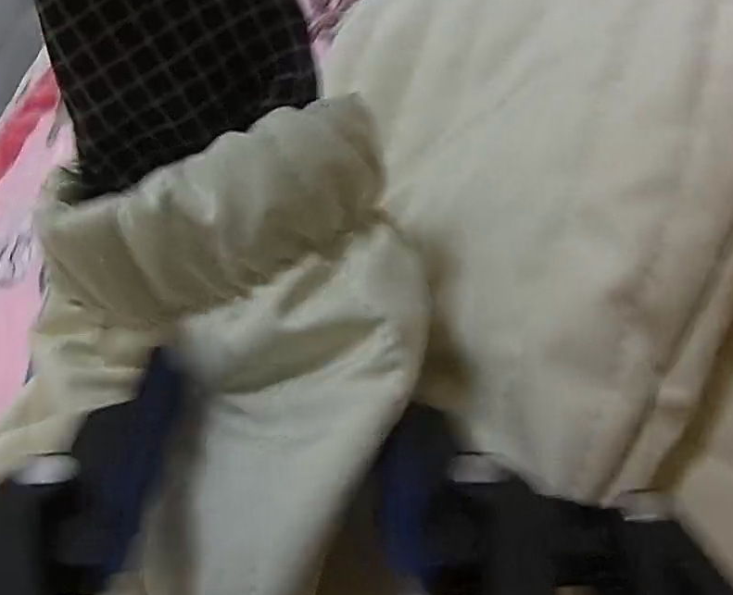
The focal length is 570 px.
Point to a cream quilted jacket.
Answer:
[602, 180]

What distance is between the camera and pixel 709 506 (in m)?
0.11

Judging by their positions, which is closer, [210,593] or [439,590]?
[439,590]

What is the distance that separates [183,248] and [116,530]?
57 mm

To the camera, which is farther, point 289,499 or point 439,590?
point 289,499

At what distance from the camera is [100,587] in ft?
0.21

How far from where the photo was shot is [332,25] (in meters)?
0.39

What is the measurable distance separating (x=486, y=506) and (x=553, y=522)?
10 millimetres

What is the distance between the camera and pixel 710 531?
0.353ft

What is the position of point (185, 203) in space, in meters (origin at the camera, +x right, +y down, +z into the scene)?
(-0.034, -0.018, 0.104)

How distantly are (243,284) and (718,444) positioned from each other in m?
0.12

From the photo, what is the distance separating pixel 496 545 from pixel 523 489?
0.01m

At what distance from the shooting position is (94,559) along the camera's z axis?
0.06m

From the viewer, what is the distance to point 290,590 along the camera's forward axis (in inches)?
3.71

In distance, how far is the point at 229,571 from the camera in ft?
0.32

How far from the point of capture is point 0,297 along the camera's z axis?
656 millimetres

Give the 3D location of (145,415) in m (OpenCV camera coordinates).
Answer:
(-0.037, 0.021, 0.091)

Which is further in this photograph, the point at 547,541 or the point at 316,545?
the point at 316,545
